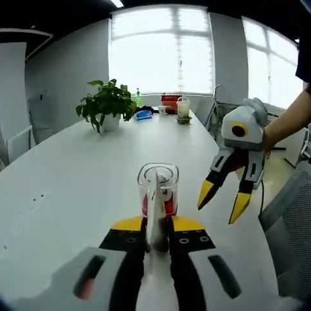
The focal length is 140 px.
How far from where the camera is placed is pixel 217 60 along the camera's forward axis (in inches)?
67.19

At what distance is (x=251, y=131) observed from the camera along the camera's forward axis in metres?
0.169

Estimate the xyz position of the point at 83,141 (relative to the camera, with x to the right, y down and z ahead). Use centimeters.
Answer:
(-41.8, -8.0, 71.3)

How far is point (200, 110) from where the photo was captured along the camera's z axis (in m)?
2.162

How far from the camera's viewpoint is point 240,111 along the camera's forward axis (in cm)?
18.3

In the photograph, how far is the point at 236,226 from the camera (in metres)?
0.223

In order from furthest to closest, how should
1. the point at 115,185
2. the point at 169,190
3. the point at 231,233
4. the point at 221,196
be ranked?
the point at 115,185 > the point at 221,196 > the point at 231,233 > the point at 169,190

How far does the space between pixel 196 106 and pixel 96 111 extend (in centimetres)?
183.3

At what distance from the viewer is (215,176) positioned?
0.703 ft

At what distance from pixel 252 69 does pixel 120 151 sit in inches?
106.33

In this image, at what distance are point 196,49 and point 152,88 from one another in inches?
41.03

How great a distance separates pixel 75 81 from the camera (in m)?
2.006

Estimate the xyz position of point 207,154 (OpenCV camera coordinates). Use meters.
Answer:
(0.206, -0.004, 0.514)

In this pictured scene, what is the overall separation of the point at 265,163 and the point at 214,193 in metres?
2.371

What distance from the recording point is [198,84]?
6.602 feet

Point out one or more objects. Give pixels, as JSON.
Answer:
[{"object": "tube", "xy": [155, 217]}]

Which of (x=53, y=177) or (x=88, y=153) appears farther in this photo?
(x=88, y=153)

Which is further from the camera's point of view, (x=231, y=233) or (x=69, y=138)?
(x=69, y=138)
